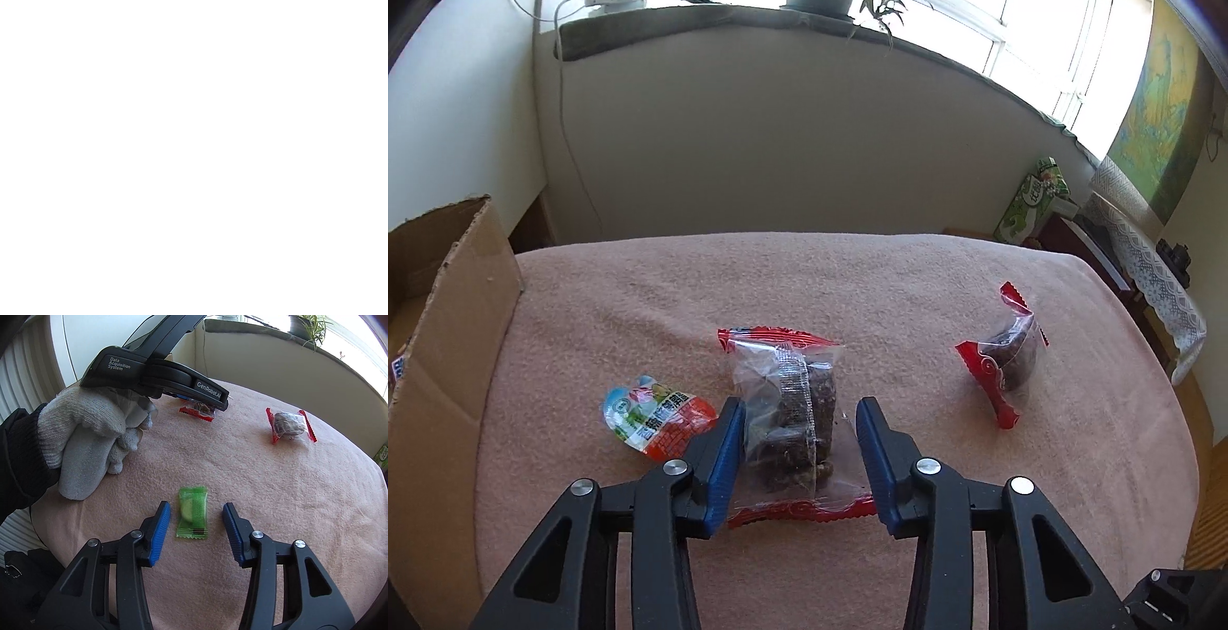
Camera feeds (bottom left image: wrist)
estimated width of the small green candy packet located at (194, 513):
23 millimeters.
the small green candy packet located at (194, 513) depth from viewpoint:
117 millimeters.
